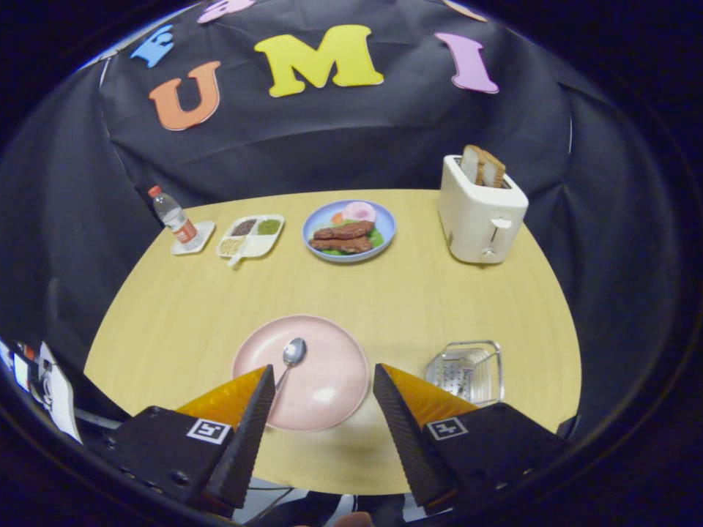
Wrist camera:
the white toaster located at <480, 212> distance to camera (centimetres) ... 33
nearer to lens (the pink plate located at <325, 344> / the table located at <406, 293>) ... pink plate
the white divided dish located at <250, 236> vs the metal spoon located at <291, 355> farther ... white divided dish
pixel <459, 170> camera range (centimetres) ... 38
